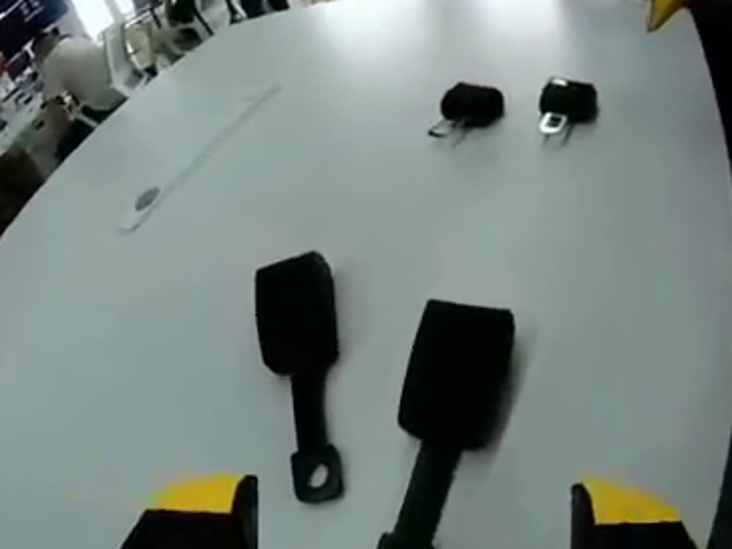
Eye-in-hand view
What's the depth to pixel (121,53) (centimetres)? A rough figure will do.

198

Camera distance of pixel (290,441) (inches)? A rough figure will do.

9

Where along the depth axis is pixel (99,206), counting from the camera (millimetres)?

517

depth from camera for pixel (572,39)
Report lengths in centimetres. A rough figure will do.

44

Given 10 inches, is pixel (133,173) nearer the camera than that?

No.

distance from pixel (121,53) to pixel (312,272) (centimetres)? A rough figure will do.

259

